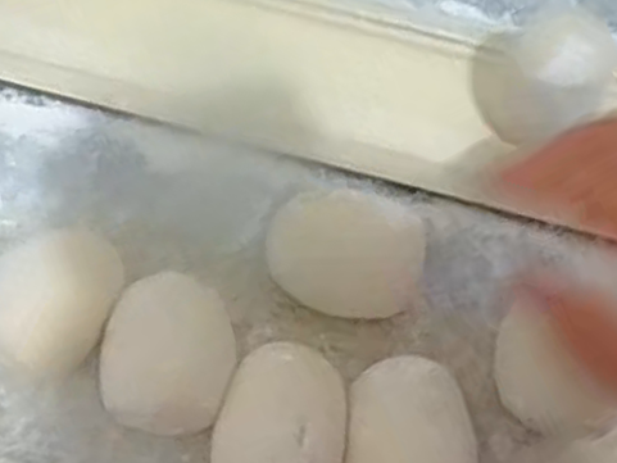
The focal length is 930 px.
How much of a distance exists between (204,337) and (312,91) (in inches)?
5.03

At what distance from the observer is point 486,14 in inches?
17.48

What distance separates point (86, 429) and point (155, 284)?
0.238 ft

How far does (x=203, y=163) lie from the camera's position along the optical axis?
420 mm

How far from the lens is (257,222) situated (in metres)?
0.415

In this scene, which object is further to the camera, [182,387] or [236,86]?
[236,86]

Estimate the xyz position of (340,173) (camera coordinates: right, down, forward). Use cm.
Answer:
(1.4, -2.6, 41.9)

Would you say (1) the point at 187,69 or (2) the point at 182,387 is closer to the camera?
(2) the point at 182,387

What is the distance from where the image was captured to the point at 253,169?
0.420 metres

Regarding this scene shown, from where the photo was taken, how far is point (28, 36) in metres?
0.430

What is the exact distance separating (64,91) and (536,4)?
0.227 metres

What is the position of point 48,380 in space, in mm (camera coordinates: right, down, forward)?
(-104, 59, 370)

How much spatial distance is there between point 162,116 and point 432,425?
183mm

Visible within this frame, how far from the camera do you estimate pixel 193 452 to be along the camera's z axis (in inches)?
15.33

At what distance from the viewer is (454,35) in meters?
0.440

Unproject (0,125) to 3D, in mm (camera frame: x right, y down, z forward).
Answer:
(-141, -49, 422)

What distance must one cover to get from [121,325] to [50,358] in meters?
0.031

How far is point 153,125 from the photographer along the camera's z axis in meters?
0.423

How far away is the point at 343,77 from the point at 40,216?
151 millimetres

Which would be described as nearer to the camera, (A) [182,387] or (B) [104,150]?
(A) [182,387]

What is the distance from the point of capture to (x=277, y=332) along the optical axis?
15.82 inches
